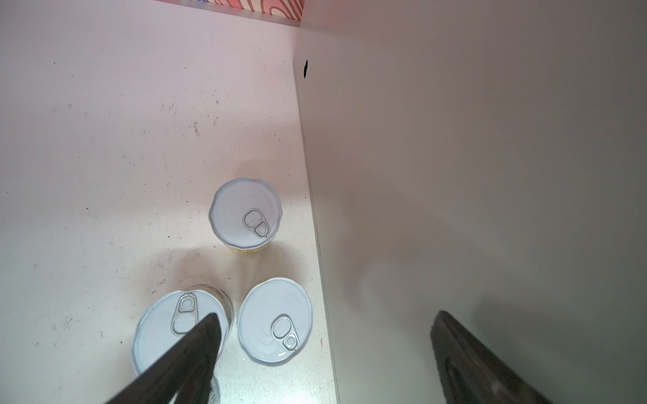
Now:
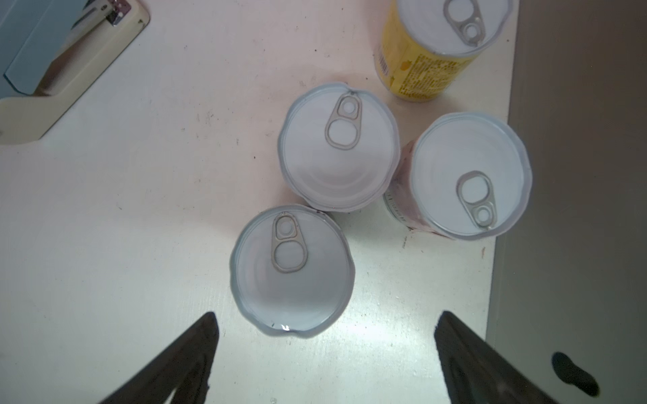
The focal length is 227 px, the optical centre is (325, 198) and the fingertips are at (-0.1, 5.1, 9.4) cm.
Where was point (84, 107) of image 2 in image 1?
out of view
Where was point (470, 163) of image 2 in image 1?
[277, 310]
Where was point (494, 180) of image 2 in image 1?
[292, 316]
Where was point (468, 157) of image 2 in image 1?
[275, 306]
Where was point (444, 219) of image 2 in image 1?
[266, 355]
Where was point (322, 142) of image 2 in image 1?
[169, 336]
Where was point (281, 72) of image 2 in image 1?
[140, 260]
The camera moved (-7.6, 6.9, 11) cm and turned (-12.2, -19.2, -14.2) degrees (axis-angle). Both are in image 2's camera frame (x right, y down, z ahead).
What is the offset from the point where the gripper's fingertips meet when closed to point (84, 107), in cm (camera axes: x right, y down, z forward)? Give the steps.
In image 1: out of view, so can't triangulate
Estimated depth ~ 19.9 cm
Right of the camera ~ -21.3 cm
Down from the camera ~ -7.4 cm
Offset = (right, down, depth) - fingertips = (-21.3, -7.4, 19.9) - (-0.1, 5.1, 9.4) = (-21.2, -12.5, 10.5) cm
Is that point where the fingertips would close? no
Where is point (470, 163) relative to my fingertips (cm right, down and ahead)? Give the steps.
In image 1: (277, 310)
Lens distortion: small
Corrected for the turn = (277, 310) rotated by (12.2, 19.2, 14.2) degrees = (336, 248)
Shift in x = 336 - 470 = -134 px
Pixels from centre = 336 - 325 = 11 px
Depth = (focal length * move right - pixels from centre * move ahead) / shift = (227 * (-7.6) - 11 * 11) / (-134) = (-1725.2 - 121) / (-134) = -1846.2 / (-134) = 13.8 cm
Right of the camera = (x - centre x) * depth / focal length = (470 - 325) * 13.8 / 227 = 8.8 cm
Down from the camera = (y - centre y) * depth / focal length = (163 - 198) * 13.8 / 227 = -2.1 cm
Offset = (right, down, depth) - fingertips = (8.8, -2.1, 13.8) - (-0.1, 5.1, 9.4) = (8.9, -7.2, 4.4) cm
Is that point where the fingertips would close? no
